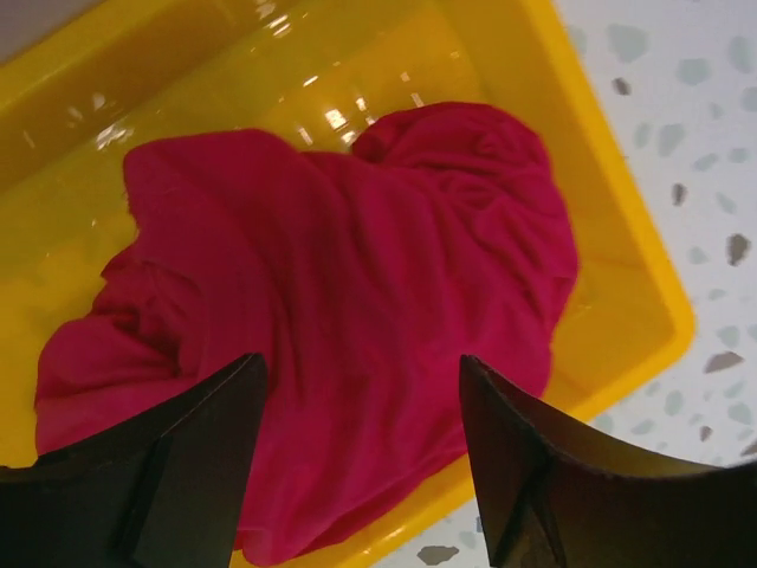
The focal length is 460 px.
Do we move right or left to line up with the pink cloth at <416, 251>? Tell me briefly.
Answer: Right, that's it.
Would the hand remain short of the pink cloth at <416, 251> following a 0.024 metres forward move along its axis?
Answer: yes
